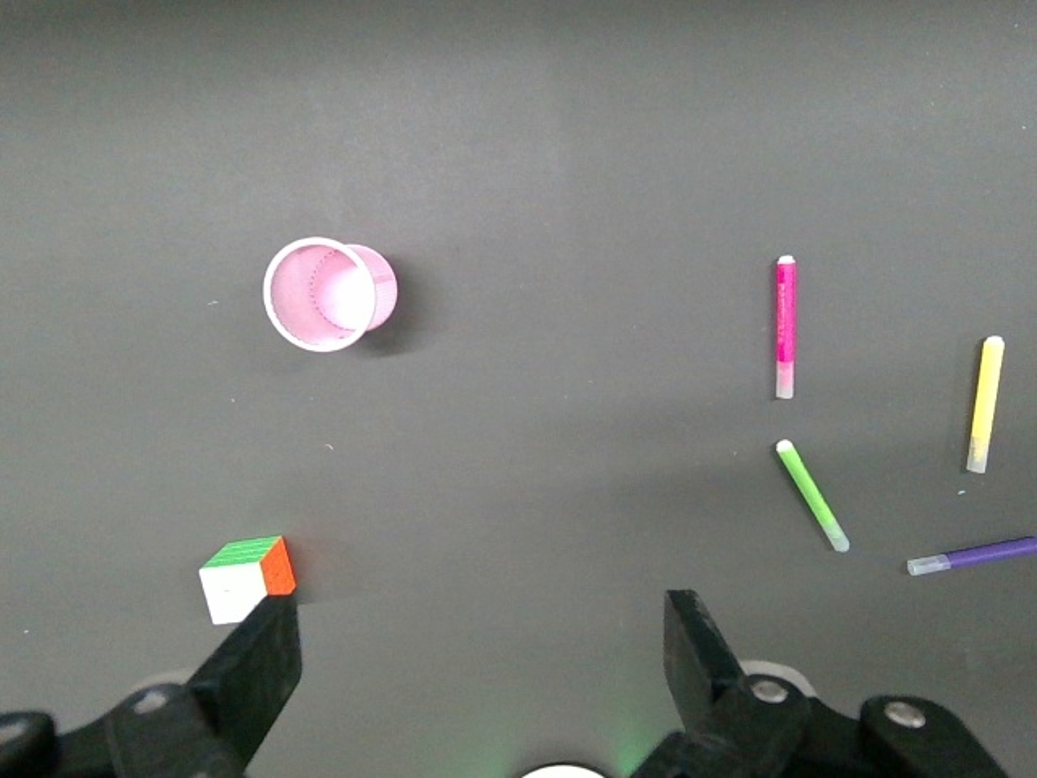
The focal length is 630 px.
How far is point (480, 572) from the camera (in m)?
0.65
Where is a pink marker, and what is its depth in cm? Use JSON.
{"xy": [786, 266], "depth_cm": 56.7}
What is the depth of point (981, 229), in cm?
55.9
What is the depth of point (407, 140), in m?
0.56
